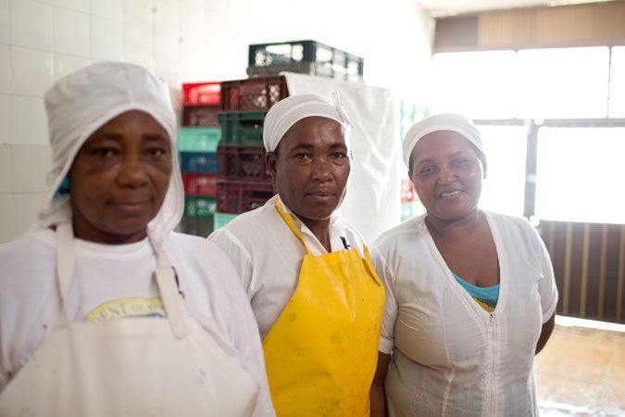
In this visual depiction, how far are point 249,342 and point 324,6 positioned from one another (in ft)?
13.9

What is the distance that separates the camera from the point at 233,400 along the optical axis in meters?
0.95

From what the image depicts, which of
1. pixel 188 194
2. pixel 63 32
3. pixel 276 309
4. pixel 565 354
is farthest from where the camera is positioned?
pixel 565 354

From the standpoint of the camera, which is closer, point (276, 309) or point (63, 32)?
point (276, 309)

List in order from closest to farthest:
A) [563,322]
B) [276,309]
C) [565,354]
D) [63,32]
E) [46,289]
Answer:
1. [46,289]
2. [276,309]
3. [63,32]
4. [565,354]
5. [563,322]

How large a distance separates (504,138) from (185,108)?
13.3 ft

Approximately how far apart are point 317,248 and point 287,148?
0.27 m

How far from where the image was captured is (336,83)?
9.68 feet

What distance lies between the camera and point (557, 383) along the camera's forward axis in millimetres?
3766

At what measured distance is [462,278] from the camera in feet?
5.02

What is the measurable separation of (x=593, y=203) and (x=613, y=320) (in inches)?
48.6

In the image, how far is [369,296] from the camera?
141 cm

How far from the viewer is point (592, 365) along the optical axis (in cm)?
412

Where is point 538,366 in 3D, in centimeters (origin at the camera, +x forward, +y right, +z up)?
(410, 176, -123)

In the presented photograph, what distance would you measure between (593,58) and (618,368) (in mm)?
3399

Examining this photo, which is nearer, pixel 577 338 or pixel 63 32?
pixel 63 32

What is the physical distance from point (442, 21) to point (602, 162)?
2.58 meters

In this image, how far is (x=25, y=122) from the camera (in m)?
2.53

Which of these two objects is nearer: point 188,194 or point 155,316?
point 155,316

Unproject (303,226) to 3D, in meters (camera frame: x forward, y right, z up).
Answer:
(1.39, -0.02, -0.05)

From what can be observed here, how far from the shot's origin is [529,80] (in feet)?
19.7

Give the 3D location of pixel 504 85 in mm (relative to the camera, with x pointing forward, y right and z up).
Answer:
(6188, 2250, 1440)

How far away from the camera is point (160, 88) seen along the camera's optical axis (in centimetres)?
91
